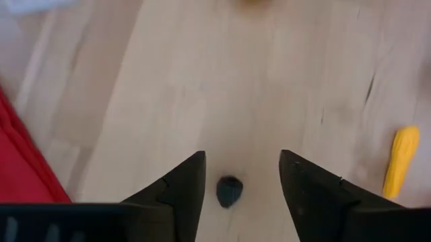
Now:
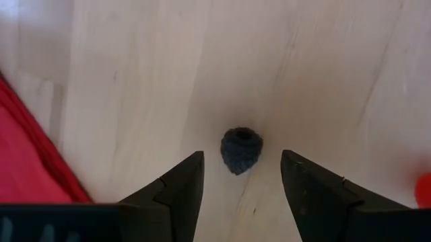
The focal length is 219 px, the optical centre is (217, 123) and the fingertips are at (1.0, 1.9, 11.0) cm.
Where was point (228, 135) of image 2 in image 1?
[222, 181]
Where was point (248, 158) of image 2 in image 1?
[235, 195]
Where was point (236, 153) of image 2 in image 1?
[225, 191]
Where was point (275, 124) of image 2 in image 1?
[250, 174]
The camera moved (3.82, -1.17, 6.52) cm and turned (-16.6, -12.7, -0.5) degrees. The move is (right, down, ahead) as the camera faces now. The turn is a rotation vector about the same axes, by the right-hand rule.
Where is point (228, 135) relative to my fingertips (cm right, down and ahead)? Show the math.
In image 1: (222, 181)
Lens distortion: small
Without the rotation = (222, 181) rotated by (16.6, 12.7, 0.5) degrees = (271, 117)
Parallax in x = 271 - 228 = 43 px
Pixels from centre = 271 - 217 = 54 px
Depth = (focal length * move right - pixels from centre * move ahead) / parallax = (219 * 3.82 - 54 * 6.52) / 43 = (836.58 - 352.08) / 43 = 484.5 / 43 = 11.3 cm
Right of the camera = (x - centre x) * depth / focal length = (228 - 217) * 11.3 / 219 = 0.6 cm
Down from the camera = (y - centre y) * depth / focal length = (135 - 123) * 11.3 / 219 = 0.6 cm
From the fingertips = (right, down, depth) - fingertips = (0.6, 0.6, 11.3) - (1.0, 1.9, 11.0) = (-0.4, -1.3, 0.3) cm
If I closed now, would that point be between the fingertips? maybe
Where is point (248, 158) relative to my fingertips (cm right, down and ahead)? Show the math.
In image 1: (235, 195)
Lens distortion: small
Without the rotation = (235, 195) rotated by (16.6, 12.7, 0.5) degrees = (283, 131)
Parallax in x = 283 - 248 = 35 px
Pixels from centre = 283 - 217 = 66 px
Depth = (focal length * move right - pixels from centre * move ahead) / parallax = (219 * 3.82 - 66 * 6.52) / 35 = (836.58 - 430.32) / 35 = 406.26 / 35 = 11.6 cm
Right of the camera = (x - centre x) * depth / focal length = (248 - 217) * 11.6 / 219 = 1.6 cm
Down from the camera = (y - centre y) * depth / focal length = (158 - 123) * 11.6 / 219 = 1.9 cm
From the fingertips = (right, down, depth) - fingertips = (1.6, 1.9, 11.6) - (1.0, 1.9, 11.0) = (0.6, 0.0, 0.6) cm
If I closed now, would that point be between the fingertips? maybe
